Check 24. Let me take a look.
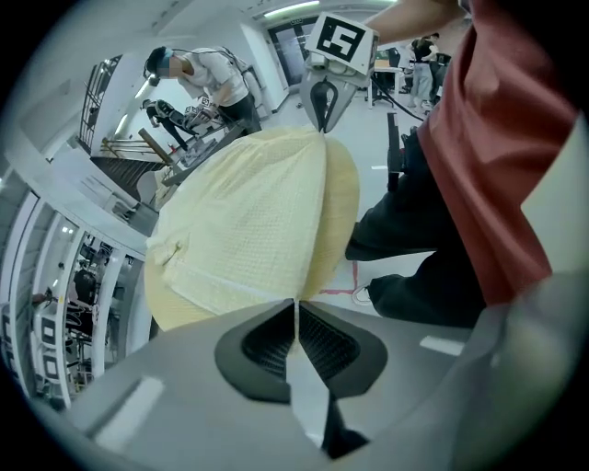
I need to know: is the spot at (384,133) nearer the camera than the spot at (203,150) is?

No

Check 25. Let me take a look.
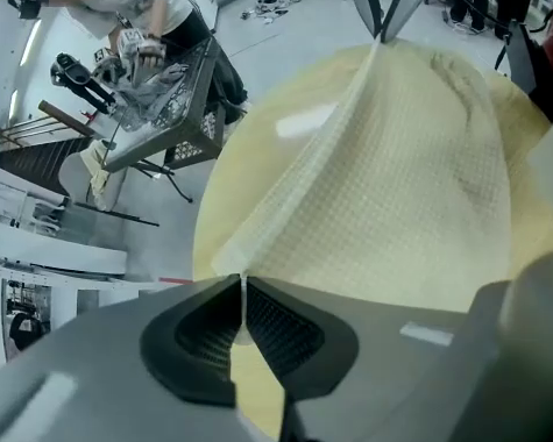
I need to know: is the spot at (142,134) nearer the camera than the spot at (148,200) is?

Yes

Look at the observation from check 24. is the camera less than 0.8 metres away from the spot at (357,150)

No

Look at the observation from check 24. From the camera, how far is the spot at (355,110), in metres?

Roughly 2.04 metres from the viewpoint.

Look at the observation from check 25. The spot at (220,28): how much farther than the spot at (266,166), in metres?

1.59 metres behind.

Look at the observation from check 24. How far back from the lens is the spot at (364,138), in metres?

I'd say 1.52 metres.

